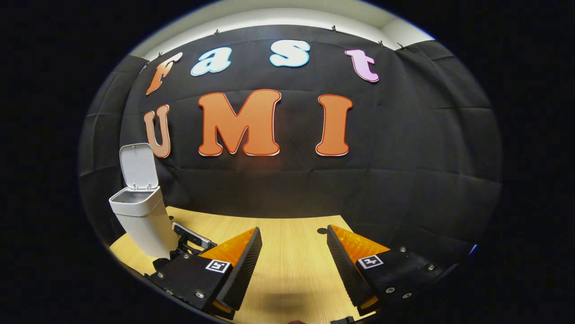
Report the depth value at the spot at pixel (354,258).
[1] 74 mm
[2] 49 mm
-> 1
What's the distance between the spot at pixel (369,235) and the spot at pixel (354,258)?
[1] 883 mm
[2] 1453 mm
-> 1
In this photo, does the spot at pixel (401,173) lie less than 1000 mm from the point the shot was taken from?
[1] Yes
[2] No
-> 1
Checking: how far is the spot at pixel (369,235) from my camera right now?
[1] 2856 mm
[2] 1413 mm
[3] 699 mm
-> 3
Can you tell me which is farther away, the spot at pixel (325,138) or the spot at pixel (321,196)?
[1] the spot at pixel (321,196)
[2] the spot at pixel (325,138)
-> 1
